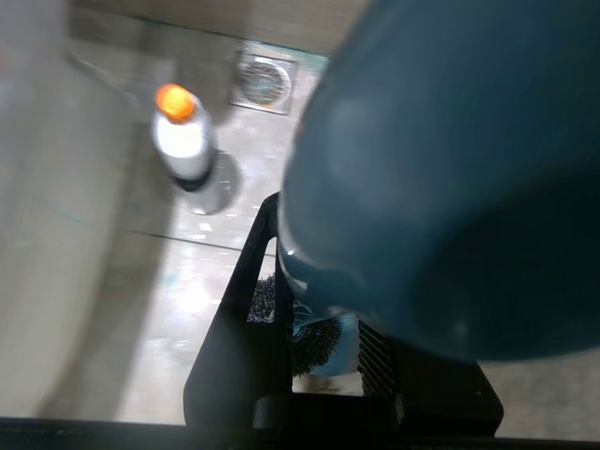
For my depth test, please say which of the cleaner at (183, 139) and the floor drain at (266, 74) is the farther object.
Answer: The floor drain.
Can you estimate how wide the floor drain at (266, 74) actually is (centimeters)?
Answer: Approx. 9.6 centimeters.
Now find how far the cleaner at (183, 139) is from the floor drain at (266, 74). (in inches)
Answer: Approx. 13.1 inches.
